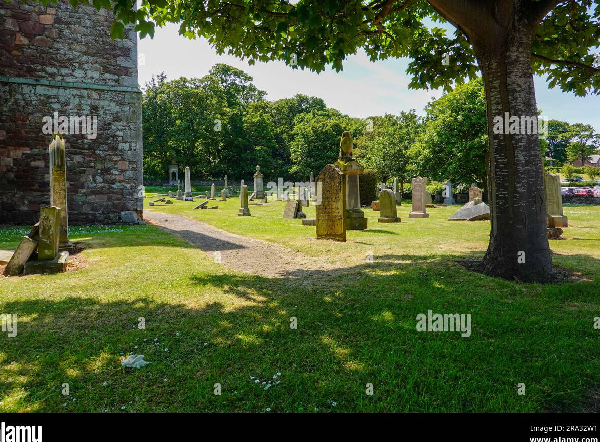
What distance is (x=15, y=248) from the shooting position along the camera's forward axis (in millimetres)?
7778

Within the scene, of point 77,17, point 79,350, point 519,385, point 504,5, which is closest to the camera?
point 519,385

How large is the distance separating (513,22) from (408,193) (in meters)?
35.5

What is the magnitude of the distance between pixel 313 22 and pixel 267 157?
5265 centimetres

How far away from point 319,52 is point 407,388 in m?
6.28

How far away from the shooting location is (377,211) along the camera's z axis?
69.6 ft

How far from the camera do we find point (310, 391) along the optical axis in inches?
102

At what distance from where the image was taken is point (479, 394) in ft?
8.41

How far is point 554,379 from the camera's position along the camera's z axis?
275 cm

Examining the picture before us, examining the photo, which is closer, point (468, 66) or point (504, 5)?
point (504, 5)

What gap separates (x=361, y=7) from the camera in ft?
20.3

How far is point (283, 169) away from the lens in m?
59.3

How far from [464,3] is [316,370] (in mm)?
5694

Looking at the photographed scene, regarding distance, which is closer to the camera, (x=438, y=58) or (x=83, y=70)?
(x=438, y=58)

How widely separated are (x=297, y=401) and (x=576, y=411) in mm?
2004

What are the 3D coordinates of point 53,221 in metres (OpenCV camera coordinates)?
(-4.48, 0.01, 6.06)

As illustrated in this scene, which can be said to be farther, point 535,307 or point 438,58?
point 438,58

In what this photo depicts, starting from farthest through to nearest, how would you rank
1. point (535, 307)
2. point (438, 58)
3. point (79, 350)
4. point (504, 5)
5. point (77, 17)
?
point (77, 17) → point (438, 58) → point (504, 5) → point (535, 307) → point (79, 350)

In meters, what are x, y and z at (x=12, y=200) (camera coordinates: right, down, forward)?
(-10.46, -0.73, 12.09)

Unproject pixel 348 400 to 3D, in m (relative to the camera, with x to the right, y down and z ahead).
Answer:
(0.35, 1.32, 2.51)

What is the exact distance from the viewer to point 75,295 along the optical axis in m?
4.91

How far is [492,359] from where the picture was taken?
303 centimetres
